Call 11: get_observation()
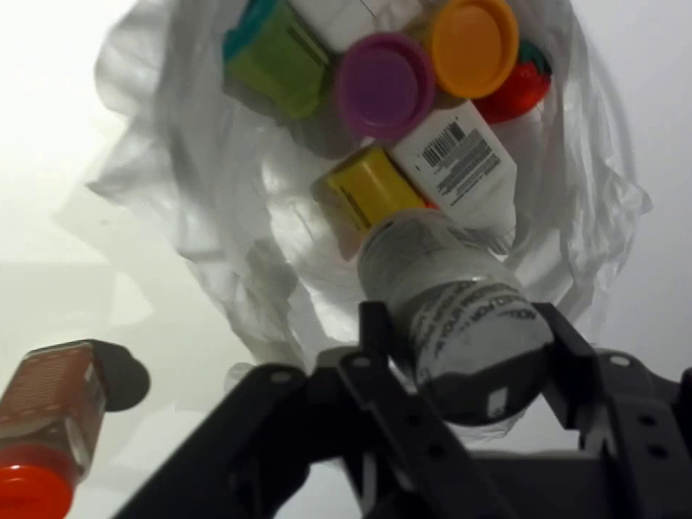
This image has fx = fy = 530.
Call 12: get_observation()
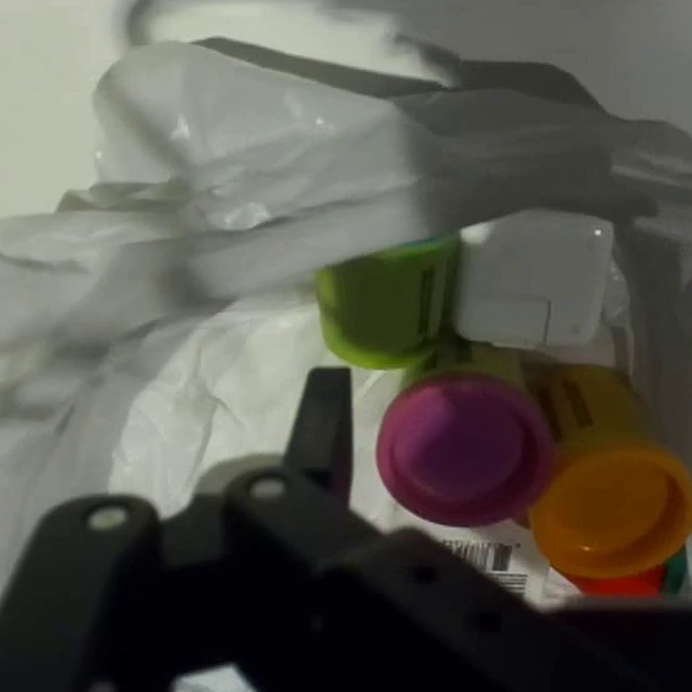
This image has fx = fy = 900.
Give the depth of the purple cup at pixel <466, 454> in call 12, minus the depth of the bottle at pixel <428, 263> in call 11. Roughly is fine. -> 4 inches.
